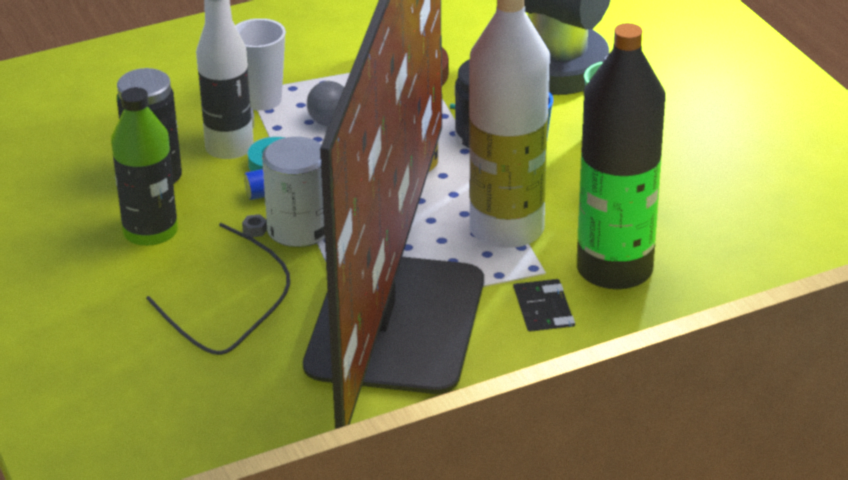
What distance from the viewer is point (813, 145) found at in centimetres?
243.2

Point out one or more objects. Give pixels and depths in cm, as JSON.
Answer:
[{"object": "bottle", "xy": [620, 166], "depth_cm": 210.8}]

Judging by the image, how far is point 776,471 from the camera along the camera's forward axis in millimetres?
1944

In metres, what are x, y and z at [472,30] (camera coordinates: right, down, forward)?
(0.066, -0.284, 2.663)

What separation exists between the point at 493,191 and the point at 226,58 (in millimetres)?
371

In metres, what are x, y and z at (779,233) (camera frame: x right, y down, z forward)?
(0.413, -0.008, 2.288)

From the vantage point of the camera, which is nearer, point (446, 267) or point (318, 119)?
point (446, 267)

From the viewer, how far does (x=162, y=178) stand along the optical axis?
88.22 inches

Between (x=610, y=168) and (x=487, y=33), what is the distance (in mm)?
199

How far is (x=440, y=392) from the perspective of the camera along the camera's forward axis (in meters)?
2.064

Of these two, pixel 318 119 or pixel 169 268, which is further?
pixel 318 119

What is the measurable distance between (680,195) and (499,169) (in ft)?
0.877

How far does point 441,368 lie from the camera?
2.084 metres

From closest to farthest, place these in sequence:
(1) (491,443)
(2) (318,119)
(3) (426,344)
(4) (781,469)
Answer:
1. (1) (491,443)
2. (4) (781,469)
3. (3) (426,344)
4. (2) (318,119)

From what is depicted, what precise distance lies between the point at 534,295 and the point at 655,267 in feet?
0.488

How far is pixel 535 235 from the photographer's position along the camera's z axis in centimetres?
227.6

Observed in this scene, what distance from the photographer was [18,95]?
2547mm

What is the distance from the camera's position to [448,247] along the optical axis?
2271mm
